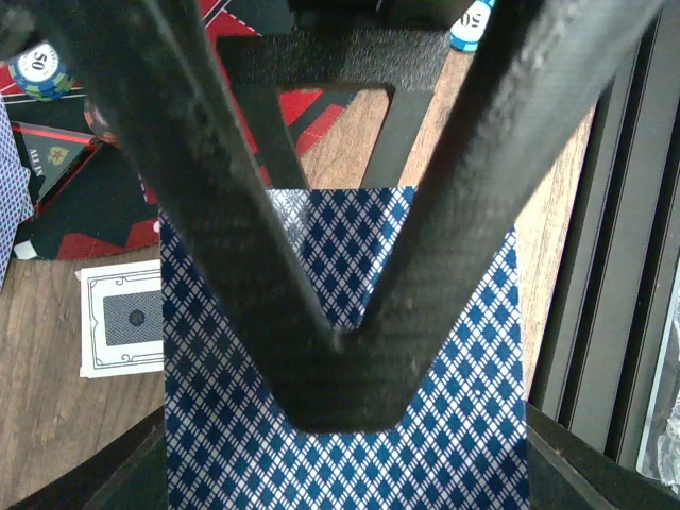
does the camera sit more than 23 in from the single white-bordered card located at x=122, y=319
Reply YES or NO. NO
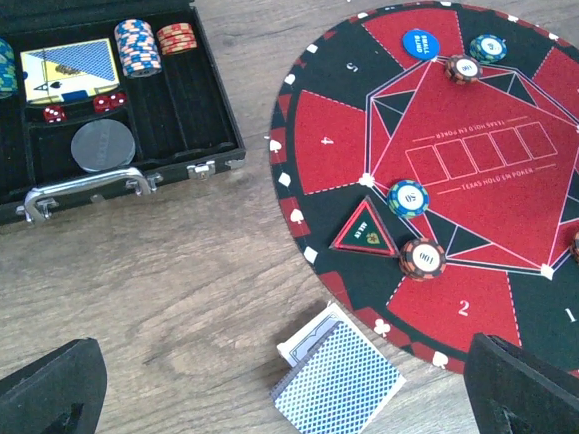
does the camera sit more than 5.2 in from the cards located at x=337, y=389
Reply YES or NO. YES
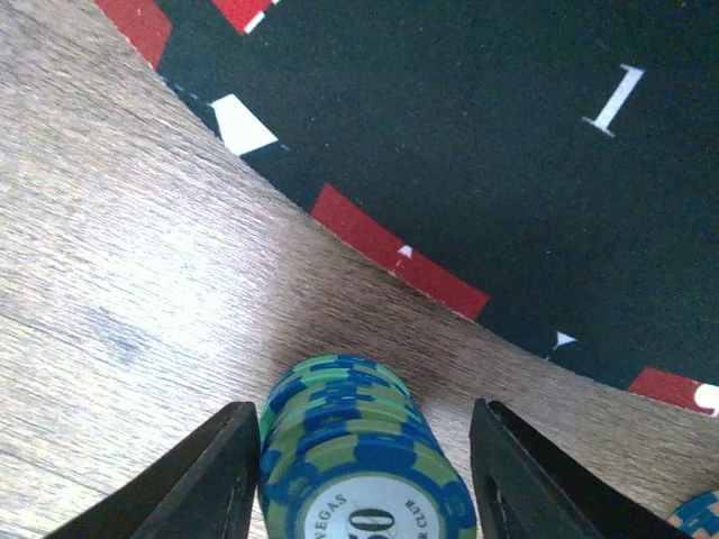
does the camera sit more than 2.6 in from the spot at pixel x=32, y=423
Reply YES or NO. YES
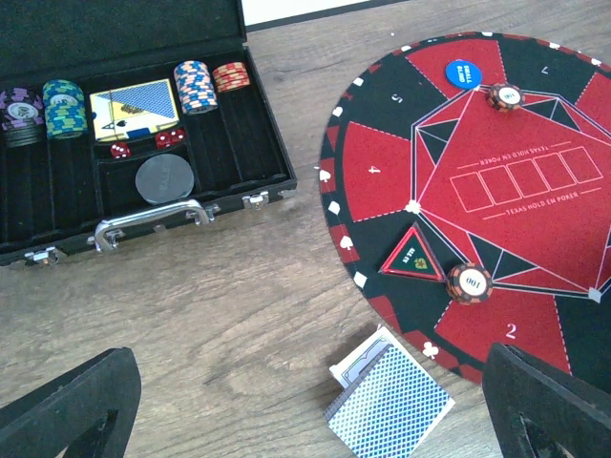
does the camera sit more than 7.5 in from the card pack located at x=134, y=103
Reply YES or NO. YES
